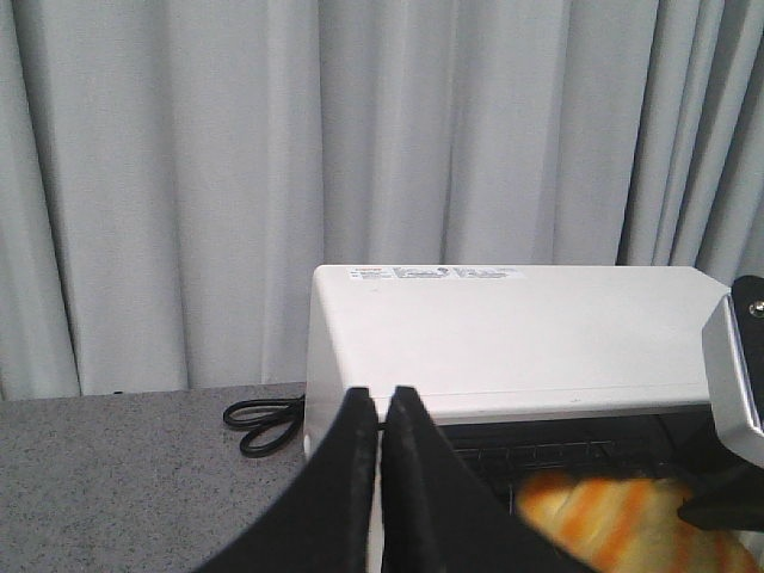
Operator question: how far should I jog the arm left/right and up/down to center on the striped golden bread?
14.2 centimetres to the right, 19.6 centimetres down
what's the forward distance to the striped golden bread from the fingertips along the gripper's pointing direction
about 17.5 centimetres
